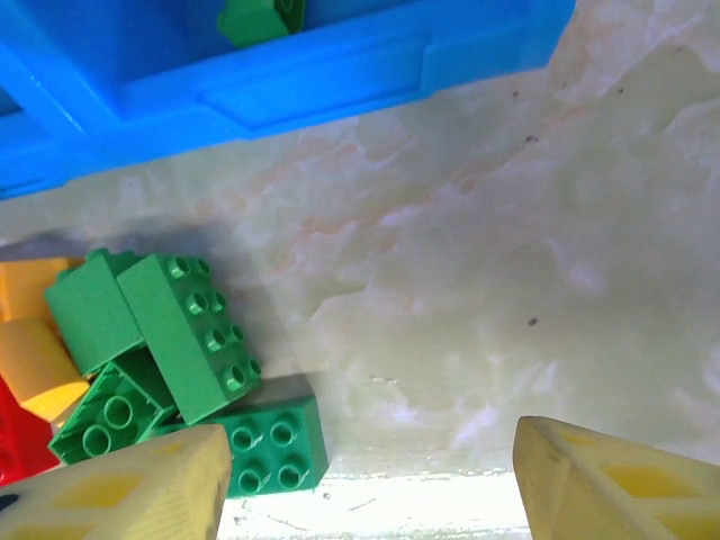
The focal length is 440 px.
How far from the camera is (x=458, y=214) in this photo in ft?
0.579

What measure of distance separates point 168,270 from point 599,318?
6.52 inches

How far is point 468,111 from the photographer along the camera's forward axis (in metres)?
0.177

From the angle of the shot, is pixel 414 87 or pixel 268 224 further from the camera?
pixel 268 224

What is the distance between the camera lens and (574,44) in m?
0.170

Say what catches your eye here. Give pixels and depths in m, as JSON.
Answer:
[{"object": "green legos", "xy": [186, 332], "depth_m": 0.162}]

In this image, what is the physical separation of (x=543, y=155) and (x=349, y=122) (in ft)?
0.263

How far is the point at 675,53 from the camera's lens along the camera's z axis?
0.164 m

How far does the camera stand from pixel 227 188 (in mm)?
195

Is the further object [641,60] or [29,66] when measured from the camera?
[641,60]

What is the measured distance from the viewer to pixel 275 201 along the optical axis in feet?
0.625

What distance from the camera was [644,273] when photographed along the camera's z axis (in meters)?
0.163

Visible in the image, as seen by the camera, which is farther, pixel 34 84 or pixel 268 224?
pixel 268 224

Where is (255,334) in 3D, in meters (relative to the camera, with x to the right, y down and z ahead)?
(-0.047, 0.028, 0.190)

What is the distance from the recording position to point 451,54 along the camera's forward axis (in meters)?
0.132

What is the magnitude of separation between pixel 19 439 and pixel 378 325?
0.166 meters

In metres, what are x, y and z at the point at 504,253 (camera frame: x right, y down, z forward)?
(0.056, -0.007, 0.173)

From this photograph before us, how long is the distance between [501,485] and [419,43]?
16.1 cm
